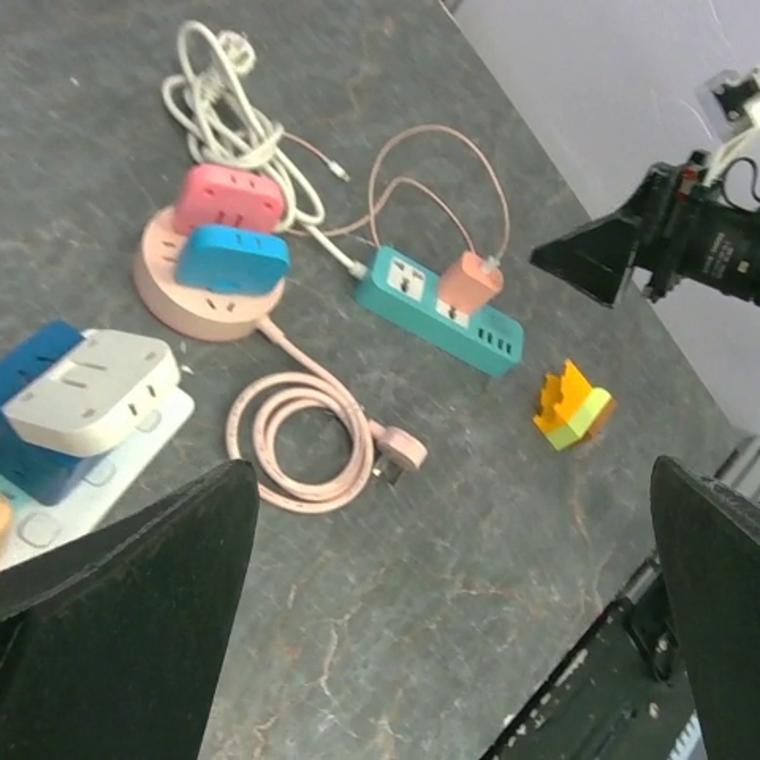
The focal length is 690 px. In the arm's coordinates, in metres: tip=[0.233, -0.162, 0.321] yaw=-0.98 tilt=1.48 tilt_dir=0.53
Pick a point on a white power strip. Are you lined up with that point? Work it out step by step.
White power strip: at (49, 526)
Spot straight below the gripper: (139, 680)
Error right in the picture ≈ -0.066 m
Error up in the picture ≈ 0.063 m
Picture right, in the arm's axes = (cos(yaw), sin(yaw)) = (cos(-0.98), sin(-0.98)) = (0.557, -0.830)
Picture up, in the arm's axes = (-sin(yaw), cos(yaw)) = (0.830, 0.557)
Move = error right × picture right + error up × picture up = -0.066 × (0.557, -0.830) + 0.063 × (0.830, 0.557) = (0.016, 0.090) m
Target = tip + move = (0.233, -0.162) + (0.016, 0.090) = (0.249, -0.072) m
Distance to move = √(0.016² + 0.090²) = 0.091 m
Lined up (within 0.02 m)? 0.091 ≥ 0.02, so no
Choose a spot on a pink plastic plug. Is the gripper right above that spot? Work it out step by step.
Pink plastic plug: at (231, 197)
Spot straight below the gripper: (139, 680)
Error right in the picture ≈ -0.026 m, after correcting for the viewing angle (in raw pixels, the point is right of the landing spot)
Error up in the picture ≈ 0.285 m
Picture right, in the arm's axes = (cos(yaw), sin(yaw)) = (cos(-0.98), sin(-0.98)) = (0.557, -0.830)
Picture up, in the arm's axes = (-sin(yaw), cos(yaw)) = (0.830, 0.557)
Move = error right × picture right + error up × picture up = -0.026 × (0.557, -0.830) + 0.285 × (0.830, 0.557) = (0.222, 0.180) m
Target = tip + move = (0.233, -0.162) + (0.222, 0.180) = (0.455, 0.018) m
Distance to move = √(0.222² + 0.180²) = 0.286 m
Lined up (within 0.02 m)? 0.286 ≥ 0.02, so no
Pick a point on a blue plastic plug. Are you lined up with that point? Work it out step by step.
Blue plastic plug: at (231, 260)
Spot straight below the gripper: (139, 680)
Error right in the picture ≈ -0.015 m, after correcting for the viewing angle (in raw pixels, the point is right of the landing spot)
Error up in the picture ≈ 0.239 m
Picture right, in the arm's axes = (cos(yaw), sin(yaw)) = (cos(-0.98), sin(-0.98)) = (0.557, -0.830)
Picture up, in the arm's axes = (-sin(yaw), cos(yaw)) = (0.830, 0.557)
Move = error right × picture right + error up × picture up = -0.015 × (0.557, -0.830) + 0.239 × (0.830, 0.557) = (0.190, 0.146) m
Target = tip + move = (0.233, -0.162) + (0.190, 0.146) = (0.423, -0.016) m
Distance to move = √(0.190² + 0.146²) = 0.240 m
Lined up (within 0.02 m)? 0.240 ≥ 0.02, so no
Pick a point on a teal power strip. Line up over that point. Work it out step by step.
Teal power strip: at (399, 288)
Spot straight below the gripper: (139, 680)
Error right in the picture ≈ 0.128 m
Error up in the picture ≈ 0.311 m
Picture right, in the arm's axes = (cos(yaw), sin(yaw)) = (cos(-0.98), sin(-0.98)) = (0.557, -0.830)
Picture up, in the arm's axes = (-sin(yaw), cos(yaw)) = (0.830, 0.557)
Move = error right × picture right + error up × picture up = 0.128 × (0.557, -0.830) + 0.311 × (0.830, 0.557) = (0.329, 0.067) m
Target = tip + move = (0.233, -0.162) + (0.329, 0.067) = (0.562, -0.095) m
Distance to move = √(0.329² + 0.067²) = 0.336 m
Already lined up (within 0.02 m)? 0.336 ≥ 0.02, so no
